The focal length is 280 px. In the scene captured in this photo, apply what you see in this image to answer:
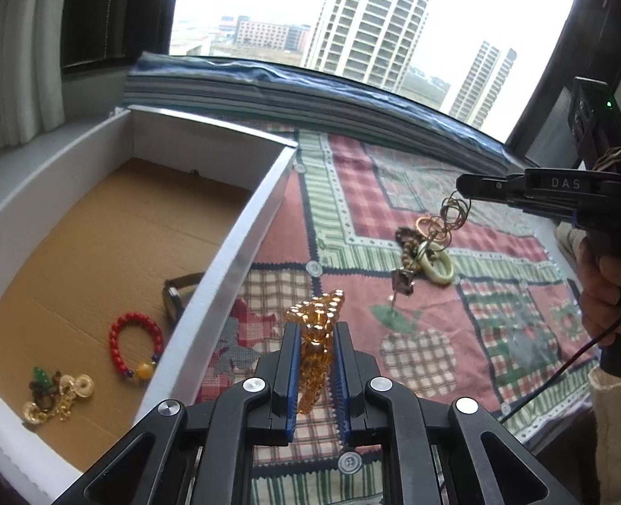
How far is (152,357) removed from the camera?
0.753 ft

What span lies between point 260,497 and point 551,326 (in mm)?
621

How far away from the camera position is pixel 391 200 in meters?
0.549

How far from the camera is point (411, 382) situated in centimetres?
29.0

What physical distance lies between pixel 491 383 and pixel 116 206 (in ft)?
1.999

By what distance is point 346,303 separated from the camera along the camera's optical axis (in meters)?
0.348

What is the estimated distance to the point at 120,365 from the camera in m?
0.212

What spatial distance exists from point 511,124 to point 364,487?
1.263 metres

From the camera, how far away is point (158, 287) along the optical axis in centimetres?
28.8

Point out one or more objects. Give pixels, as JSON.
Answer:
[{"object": "thin ring chain", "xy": [446, 221]}, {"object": "amber bead bracelet", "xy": [317, 322]}, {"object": "white box", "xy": [244, 249]}]

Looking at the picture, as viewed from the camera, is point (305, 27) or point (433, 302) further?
point (305, 27)

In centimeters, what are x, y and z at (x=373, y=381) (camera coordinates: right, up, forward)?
(1.8, -3.7, 7.3)

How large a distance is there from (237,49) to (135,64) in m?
0.291

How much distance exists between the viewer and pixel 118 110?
18.67 inches

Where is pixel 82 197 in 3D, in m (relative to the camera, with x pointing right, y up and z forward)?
(-0.367, 0.091, 0.335)

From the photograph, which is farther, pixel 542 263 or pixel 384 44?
pixel 384 44

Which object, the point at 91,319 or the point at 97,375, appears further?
the point at 91,319

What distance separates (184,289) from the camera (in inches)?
11.60
